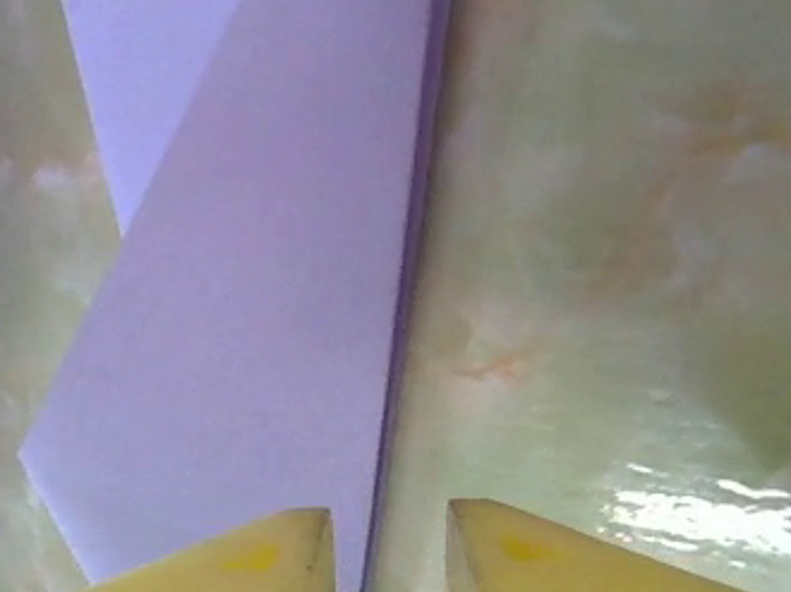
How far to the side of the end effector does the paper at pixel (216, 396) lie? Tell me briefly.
For the paper at pixel (216, 396): 2.6 centimeters to the left.

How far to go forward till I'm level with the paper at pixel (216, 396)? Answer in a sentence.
That'd be 5.0 centimeters.

